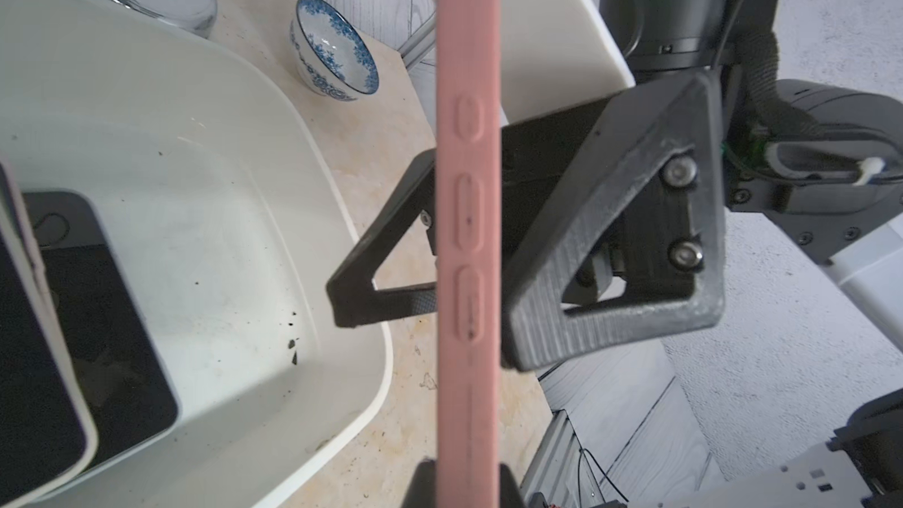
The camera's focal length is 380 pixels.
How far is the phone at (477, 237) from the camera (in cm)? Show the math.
True size ≈ 1.0 cm
Edges: (436, 237), (500, 237)
Size in the image = 500 − 436 = 64 px
Distance from the camera = focal length × true size ÷ size in the image = 380 × 1.0 ÷ 64 = 5.9 cm
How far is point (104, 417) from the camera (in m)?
0.202
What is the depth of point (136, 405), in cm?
21.5
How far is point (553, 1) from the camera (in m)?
0.093
